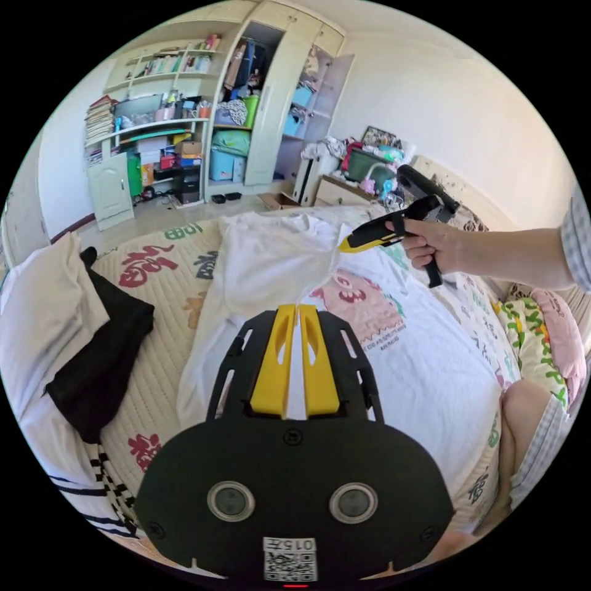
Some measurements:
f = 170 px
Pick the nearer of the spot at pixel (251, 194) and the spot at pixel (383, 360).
The spot at pixel (383, 360)
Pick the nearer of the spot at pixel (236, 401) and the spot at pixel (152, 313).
The spot at pixel (236, 401)
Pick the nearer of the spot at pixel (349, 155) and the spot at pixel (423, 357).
The spot at pixel (423, 357)
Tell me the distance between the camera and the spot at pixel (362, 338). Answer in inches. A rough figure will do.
11 in
